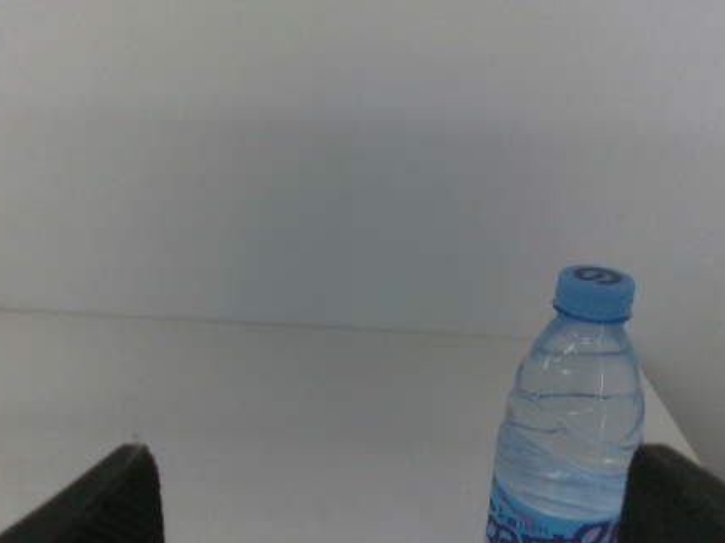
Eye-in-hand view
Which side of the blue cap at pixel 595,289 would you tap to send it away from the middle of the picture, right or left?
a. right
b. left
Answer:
b
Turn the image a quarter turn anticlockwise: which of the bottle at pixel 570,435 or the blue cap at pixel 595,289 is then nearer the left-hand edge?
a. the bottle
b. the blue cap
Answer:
b
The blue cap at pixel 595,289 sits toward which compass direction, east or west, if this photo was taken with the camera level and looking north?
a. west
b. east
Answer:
b
